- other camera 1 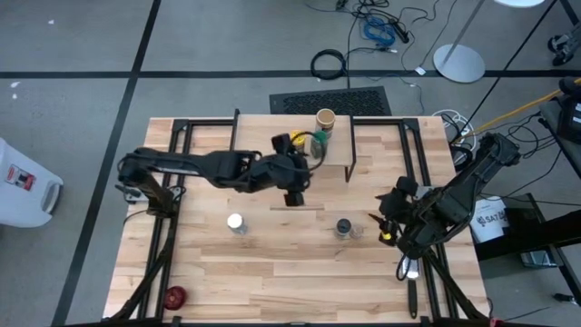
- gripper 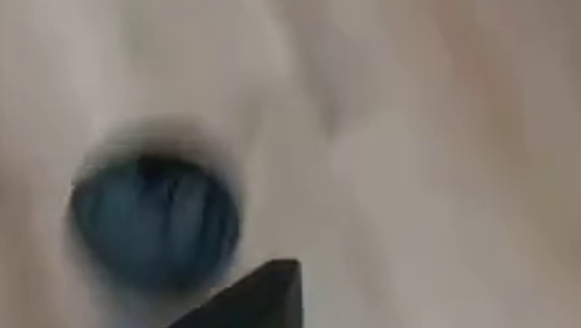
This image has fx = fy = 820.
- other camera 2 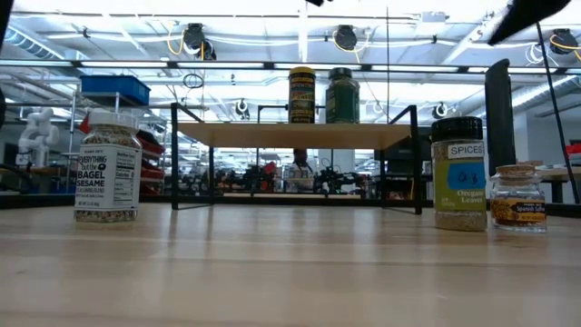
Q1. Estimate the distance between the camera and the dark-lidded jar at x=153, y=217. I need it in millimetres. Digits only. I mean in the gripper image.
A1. 210

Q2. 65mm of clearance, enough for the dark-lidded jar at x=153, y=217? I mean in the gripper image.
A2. Yep

